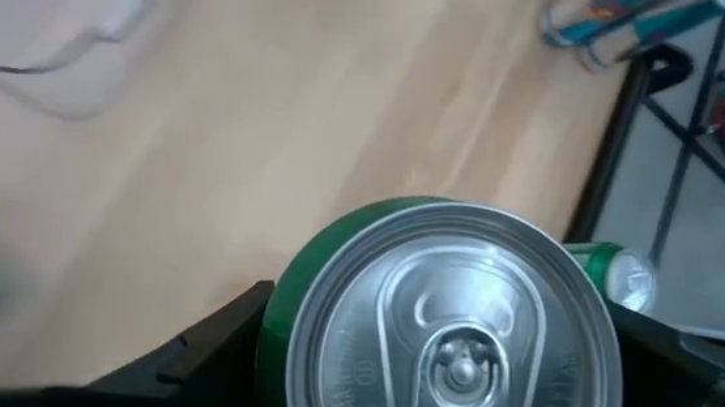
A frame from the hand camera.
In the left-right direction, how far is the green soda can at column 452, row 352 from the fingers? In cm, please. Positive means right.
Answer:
+0.3
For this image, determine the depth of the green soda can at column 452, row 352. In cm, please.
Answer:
7.1
